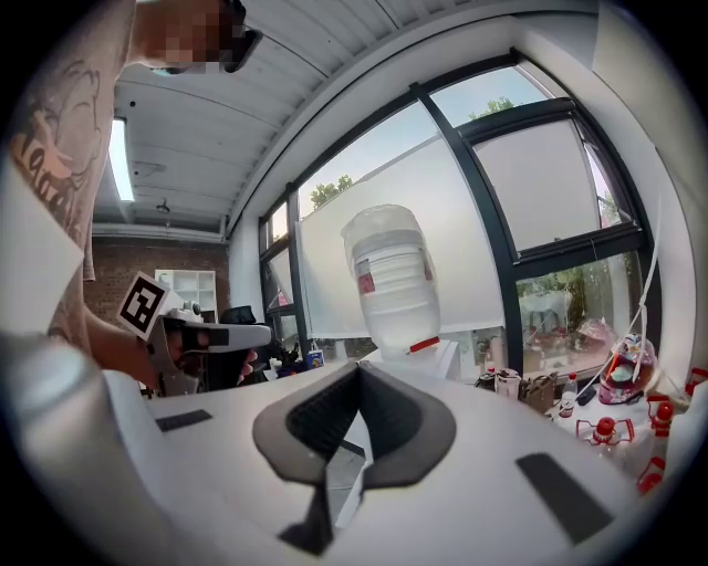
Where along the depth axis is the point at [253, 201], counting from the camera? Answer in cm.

About 195.1 cm.

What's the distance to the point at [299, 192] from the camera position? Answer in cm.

About 180.7 cm.

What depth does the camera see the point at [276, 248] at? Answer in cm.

About 199.1 cm.

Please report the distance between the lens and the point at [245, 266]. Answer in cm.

About 209.3 cm.

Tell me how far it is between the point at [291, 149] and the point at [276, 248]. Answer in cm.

About 116.2 cm.

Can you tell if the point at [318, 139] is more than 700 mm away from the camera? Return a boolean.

True

